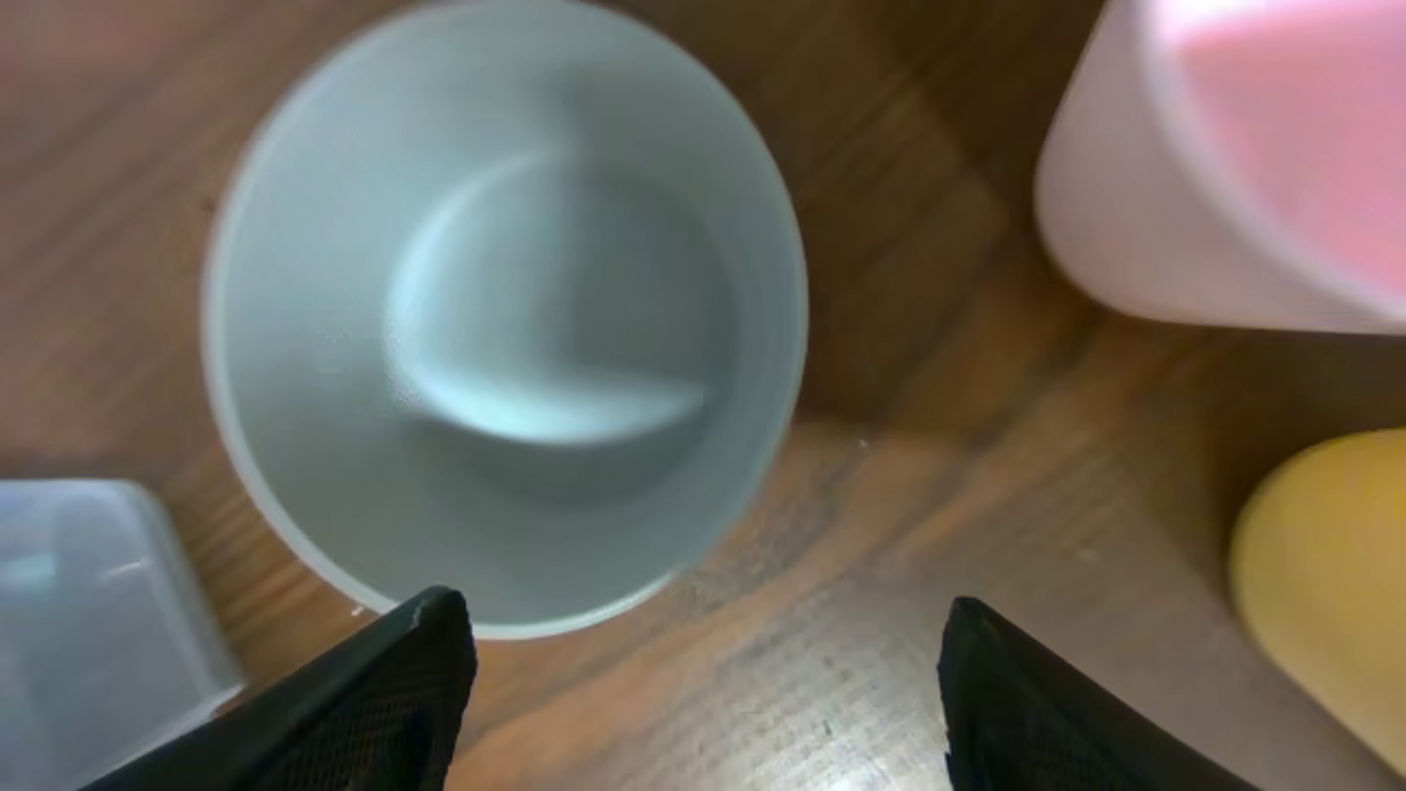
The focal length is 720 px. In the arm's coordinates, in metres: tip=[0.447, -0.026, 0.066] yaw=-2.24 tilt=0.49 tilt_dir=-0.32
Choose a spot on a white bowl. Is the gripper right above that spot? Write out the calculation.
White bowl: pixel (506, 282)
Spot straight below the gripper: (756, 549)
Gap right in the image ≈ -0.061 m
Gap up in the image ≈ 0.065 m
Image right, in the arm's axes = (cos(yaw), sin(yaw)) = (cos(-2.24), sin(-2.24)) = (-0.620, -0.784)
Image up, in the arm's axes = (-sin(yaw), cos(yaw)) = (0.784, -0.620)
Move = gap right * image right + gap up * image up = -0.061 * (-0.620, -0.784) + 0.065 * (0.784, -0.620) = (0.089, 0.008) m
Target = tip + move = (0.447, -0.026) + (0.089, 0.008) = (0.536, -0.018) m
Distance to move = sqrt(0.089^2 + 0.008^2) = 0.089 m
Lined up (within 0.02 m)? 0.089 >= 0.02, so no
